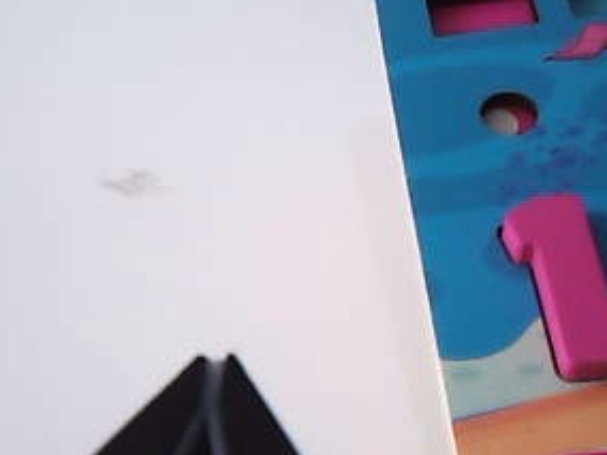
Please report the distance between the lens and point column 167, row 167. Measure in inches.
15.3
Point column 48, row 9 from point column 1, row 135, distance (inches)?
3.0
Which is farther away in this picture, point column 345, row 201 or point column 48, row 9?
point column 48, row 9
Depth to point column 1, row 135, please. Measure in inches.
15.9
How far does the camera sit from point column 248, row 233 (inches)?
14.4
